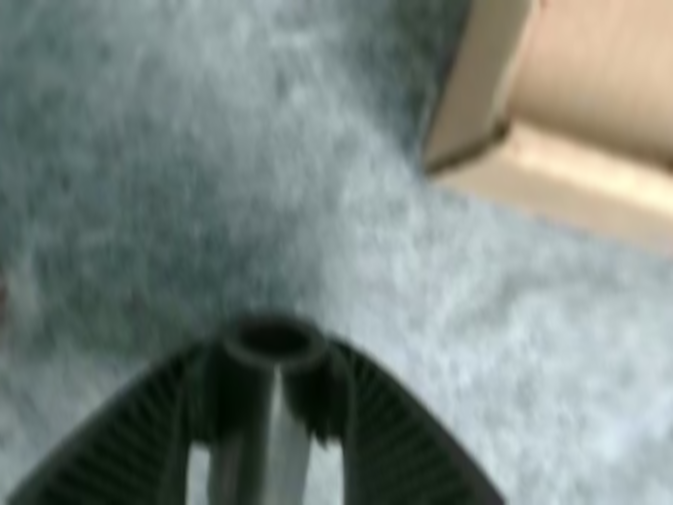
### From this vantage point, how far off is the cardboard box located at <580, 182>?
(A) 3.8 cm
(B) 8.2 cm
(B)

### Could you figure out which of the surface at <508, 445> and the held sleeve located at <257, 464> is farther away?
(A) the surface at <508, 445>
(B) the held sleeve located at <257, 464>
(A)

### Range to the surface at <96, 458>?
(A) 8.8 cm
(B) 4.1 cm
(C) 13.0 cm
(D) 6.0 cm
(A)

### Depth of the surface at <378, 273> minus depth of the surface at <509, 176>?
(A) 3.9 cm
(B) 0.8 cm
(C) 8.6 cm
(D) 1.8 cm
(A)

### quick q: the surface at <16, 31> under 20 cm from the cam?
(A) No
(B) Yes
(B)

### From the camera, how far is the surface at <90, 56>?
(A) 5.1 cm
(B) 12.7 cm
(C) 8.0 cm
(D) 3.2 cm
(B)

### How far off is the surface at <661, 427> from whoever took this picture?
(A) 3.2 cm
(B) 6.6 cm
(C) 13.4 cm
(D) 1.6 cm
(C)

